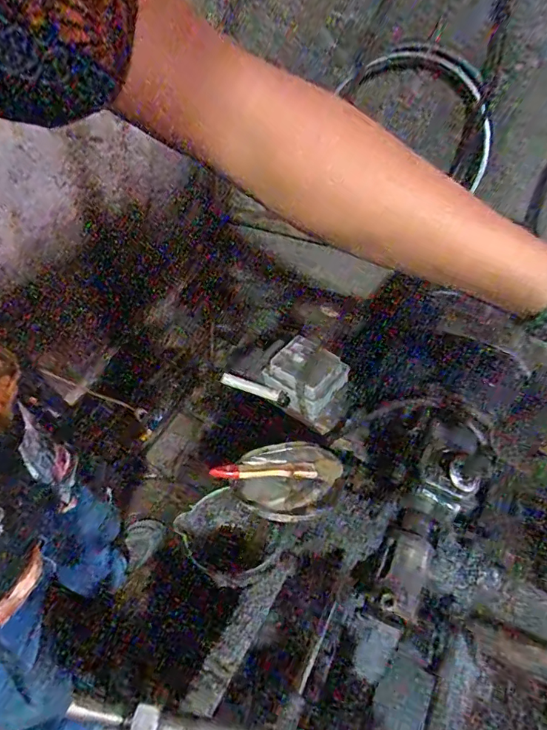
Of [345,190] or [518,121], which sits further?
[345,190]

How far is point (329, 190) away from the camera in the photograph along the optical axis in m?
0.312

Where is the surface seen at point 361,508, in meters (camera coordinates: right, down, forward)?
(0.116, 0.188, 0.617)

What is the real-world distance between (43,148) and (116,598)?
49.4 cm

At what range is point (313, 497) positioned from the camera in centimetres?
61.9

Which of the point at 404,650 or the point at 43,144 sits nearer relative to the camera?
the point at 43,144

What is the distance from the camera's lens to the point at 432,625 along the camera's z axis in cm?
58.5

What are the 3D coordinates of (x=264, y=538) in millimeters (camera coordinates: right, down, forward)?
(-12, 234, 630)

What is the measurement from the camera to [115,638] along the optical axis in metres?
0.537

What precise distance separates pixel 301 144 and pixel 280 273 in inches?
7.33

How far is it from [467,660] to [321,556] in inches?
8.21

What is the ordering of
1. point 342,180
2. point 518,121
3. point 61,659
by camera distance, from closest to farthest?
1. point 518,121
2. point 342,180
3. point 61,659

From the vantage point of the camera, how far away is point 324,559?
2.036 ft

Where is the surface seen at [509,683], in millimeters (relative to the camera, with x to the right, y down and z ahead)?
(276, 372, 548)

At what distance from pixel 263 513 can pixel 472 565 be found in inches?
10.50

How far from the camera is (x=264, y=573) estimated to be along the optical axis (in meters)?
0.622

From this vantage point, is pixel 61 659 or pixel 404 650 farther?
pixel 404 650

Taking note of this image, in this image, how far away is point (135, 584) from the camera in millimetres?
584

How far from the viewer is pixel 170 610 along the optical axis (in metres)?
0.585

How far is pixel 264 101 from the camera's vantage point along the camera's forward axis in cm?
28.0

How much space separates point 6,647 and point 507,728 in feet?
1.811

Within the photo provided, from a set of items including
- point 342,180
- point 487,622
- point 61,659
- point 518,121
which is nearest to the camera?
point 518,121

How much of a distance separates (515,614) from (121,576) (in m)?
0.479
